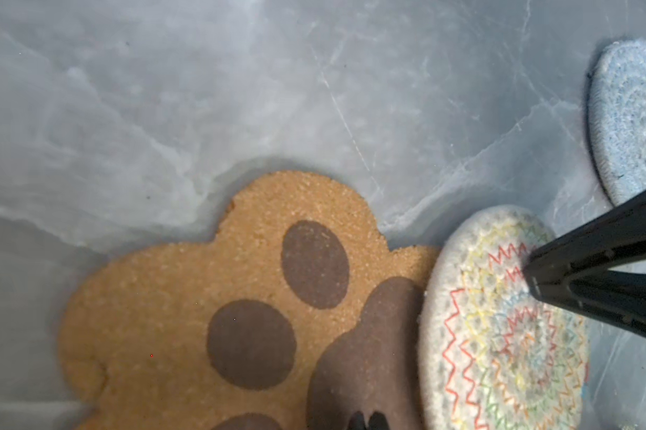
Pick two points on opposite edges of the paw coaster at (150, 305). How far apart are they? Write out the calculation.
Physical span ~ 9.2 cm
Edge pixels: (60, 362), (417, 362)
Span in the image = 417 - 60 = 357 px
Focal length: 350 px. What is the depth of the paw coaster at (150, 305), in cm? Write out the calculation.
Distance = focal length * physical span / span in the image = 350 * 9.2 / 357 = 9.0 cm
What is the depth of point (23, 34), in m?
0.08
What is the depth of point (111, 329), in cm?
7.8
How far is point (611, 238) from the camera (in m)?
0.11
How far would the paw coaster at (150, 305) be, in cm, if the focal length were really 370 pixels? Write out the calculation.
Distance = focal length * physical span / span in the image = 370 * 9.2 / 357 = 9.5 cm
